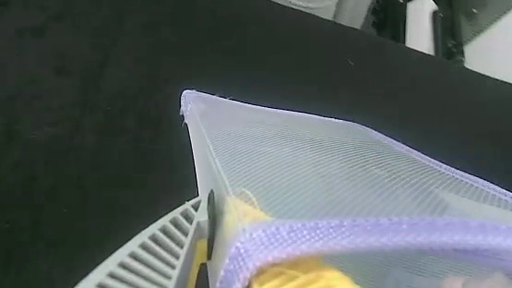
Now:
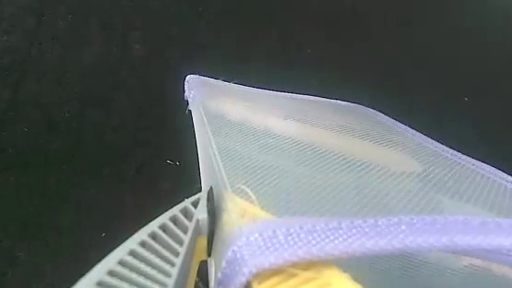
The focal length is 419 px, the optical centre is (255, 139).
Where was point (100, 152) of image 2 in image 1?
[124, 231]
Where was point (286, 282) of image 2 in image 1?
moved
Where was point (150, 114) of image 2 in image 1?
[170, 194]
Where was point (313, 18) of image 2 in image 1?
[315, 103]
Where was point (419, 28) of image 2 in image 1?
[411, 108]
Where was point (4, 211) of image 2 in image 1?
out of view
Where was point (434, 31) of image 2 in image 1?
[426, 111]
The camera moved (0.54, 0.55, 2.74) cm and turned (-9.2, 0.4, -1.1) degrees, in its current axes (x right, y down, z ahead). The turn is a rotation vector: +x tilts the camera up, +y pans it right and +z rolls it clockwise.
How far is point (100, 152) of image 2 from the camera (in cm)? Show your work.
Same point in image 1: (124, 231)
Lens distortion: small
Corrected for the turn = (124, 231) rotated by (9.2, -0.4, 1.1) degrees = (123, 160)
Parallax in x = 123 - 100 = 23 px
Pixels from centre = 123 - 255 = -132 px
Depth = (focal length × move right - pixels from centre × move ahead) / parallax = (419 × 0.54 - (-132) × 2.74) / 23 = (226.26 - (-361.68)) / 23 = 587.94 / 23 = 25.6 cm
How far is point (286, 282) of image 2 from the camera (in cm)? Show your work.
Same point in image 1: it moved, so can't triangulate
Depth ≈ 9.4 cm
